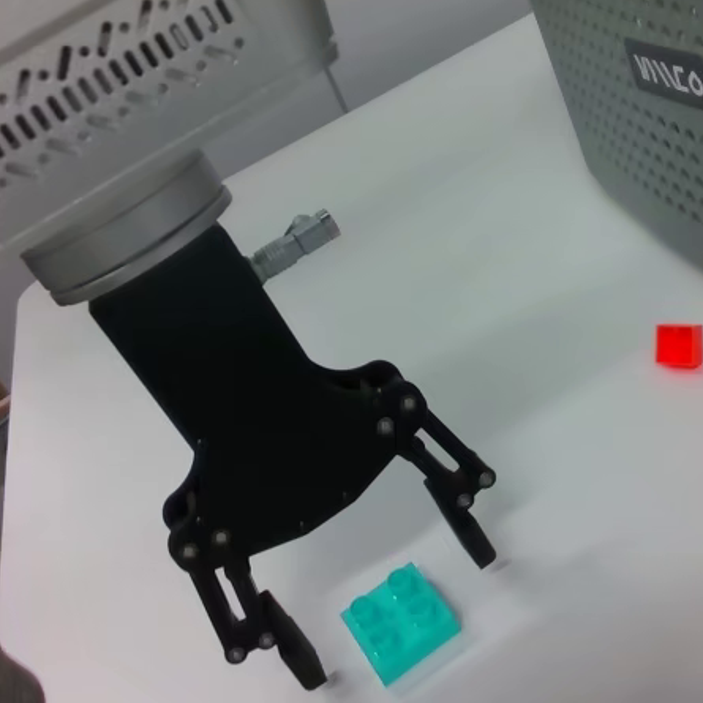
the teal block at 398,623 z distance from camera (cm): 32.3
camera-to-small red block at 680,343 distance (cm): 38.0
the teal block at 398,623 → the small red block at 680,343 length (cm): 15.5
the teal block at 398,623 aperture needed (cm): 3.1
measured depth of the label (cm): 34.8
